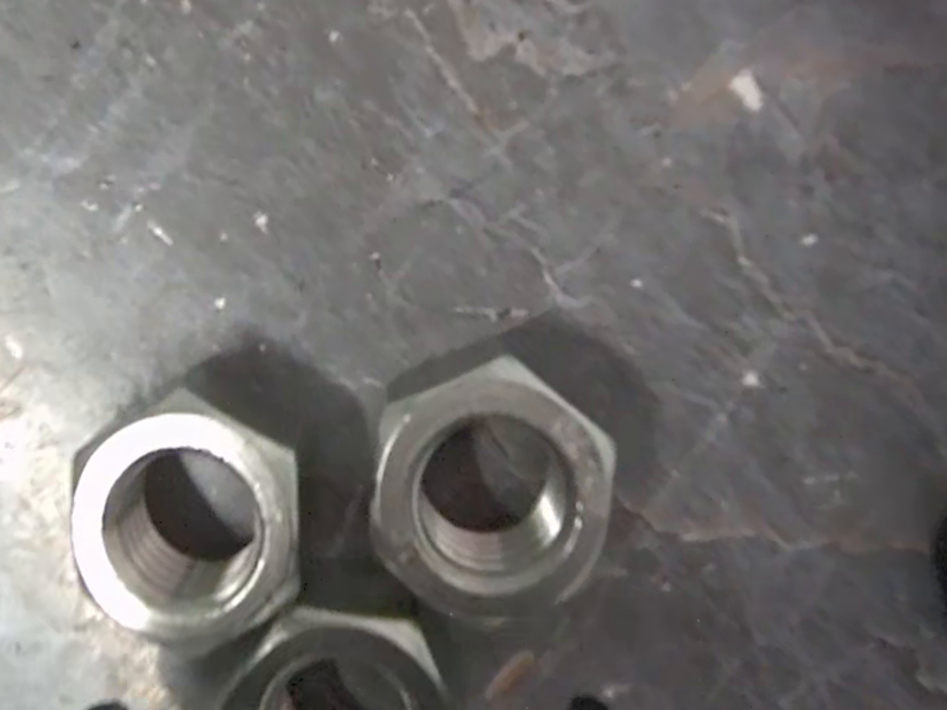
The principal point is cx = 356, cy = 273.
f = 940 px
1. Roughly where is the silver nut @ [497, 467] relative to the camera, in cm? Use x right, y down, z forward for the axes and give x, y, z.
(1.7, 2.3, 10.6)
